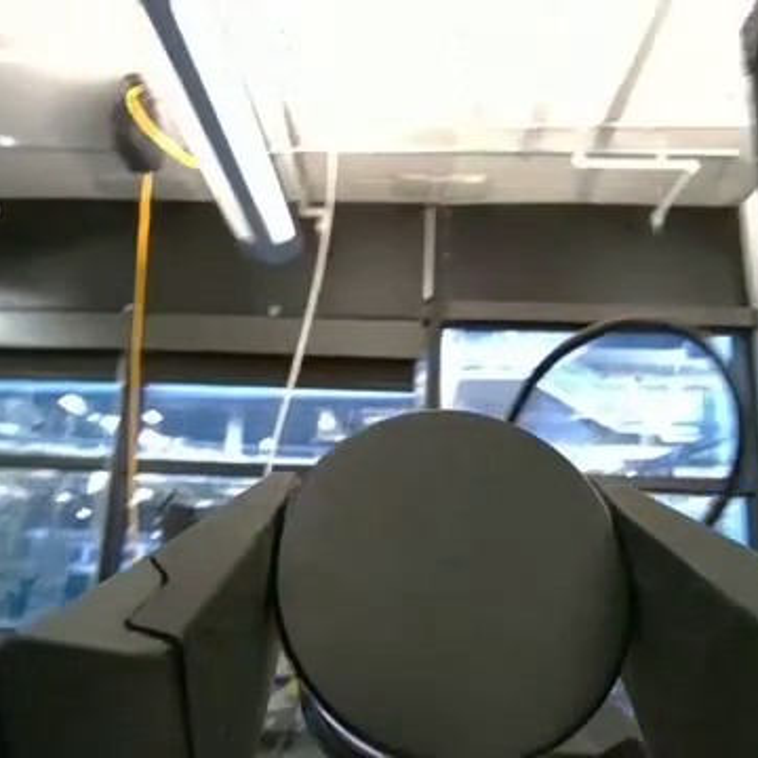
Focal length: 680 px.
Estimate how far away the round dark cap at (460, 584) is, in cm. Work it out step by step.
Real span ≈ 4.5 cm
Opposite edges: (276, 584), (626, 584)
Span in the image = 626 - 276 = 350 px
Distance = focal length · real span / span in the image = 680 · 4.5 / 350 = 8.7 cm
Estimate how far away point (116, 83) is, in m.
2.762
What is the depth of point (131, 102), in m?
2.806
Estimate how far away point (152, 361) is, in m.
3.462
